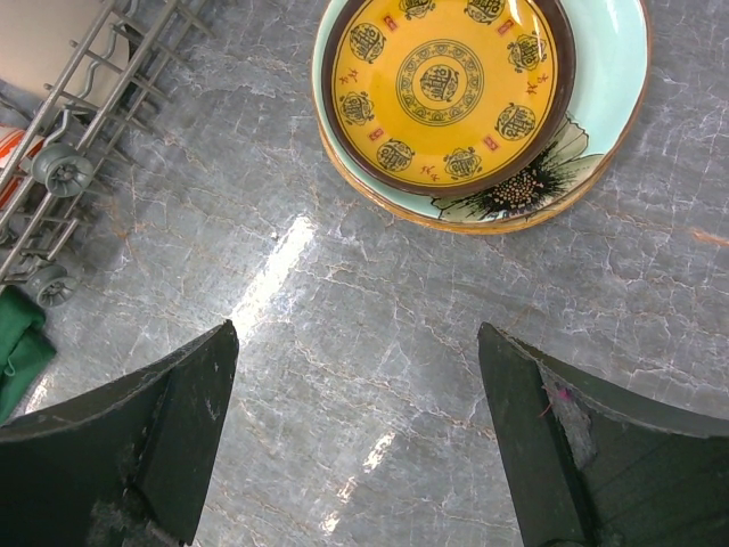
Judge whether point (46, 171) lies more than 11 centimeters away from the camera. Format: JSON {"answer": true}
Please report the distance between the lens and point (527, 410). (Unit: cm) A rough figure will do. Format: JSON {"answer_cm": 11}
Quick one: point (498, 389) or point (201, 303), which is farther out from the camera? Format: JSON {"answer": "point (201, 303)"}
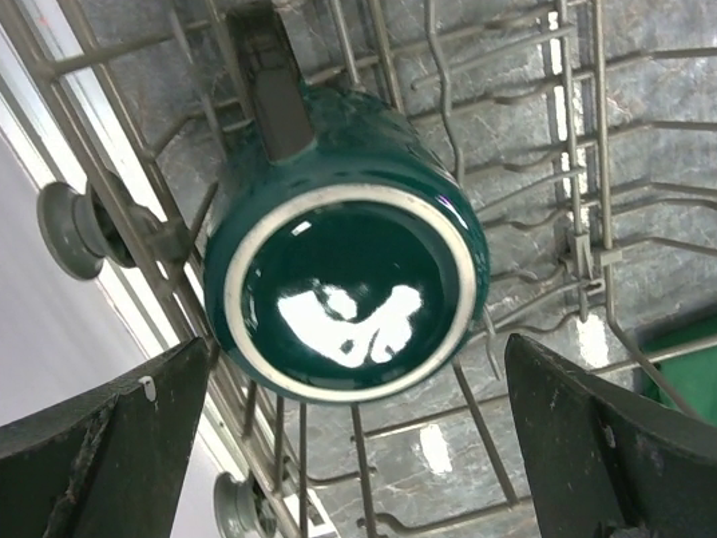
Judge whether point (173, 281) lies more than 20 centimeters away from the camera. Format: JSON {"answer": false}
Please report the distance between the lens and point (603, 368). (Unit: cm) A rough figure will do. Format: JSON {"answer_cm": 29}
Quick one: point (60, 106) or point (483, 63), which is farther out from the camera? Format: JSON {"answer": "point (483, 63)"}
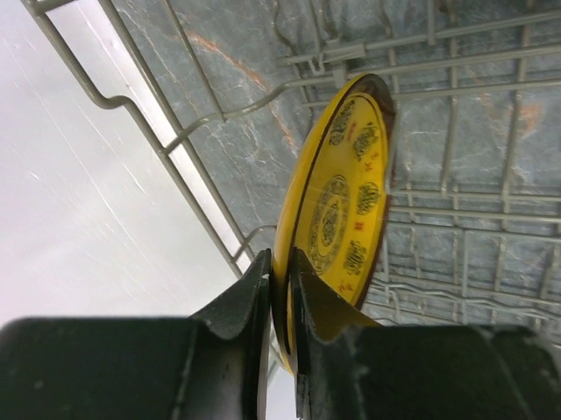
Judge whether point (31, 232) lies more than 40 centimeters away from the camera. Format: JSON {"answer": false}
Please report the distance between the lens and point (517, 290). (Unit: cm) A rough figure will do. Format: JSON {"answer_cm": 26}
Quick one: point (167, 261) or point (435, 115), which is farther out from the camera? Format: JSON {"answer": "point (167, 261)"}
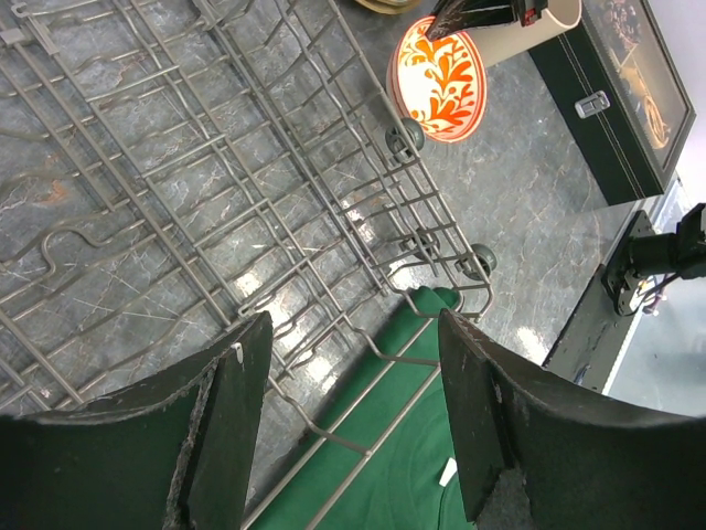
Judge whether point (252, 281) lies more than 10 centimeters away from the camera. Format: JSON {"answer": true}
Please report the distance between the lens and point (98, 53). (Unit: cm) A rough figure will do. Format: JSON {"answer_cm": 30}
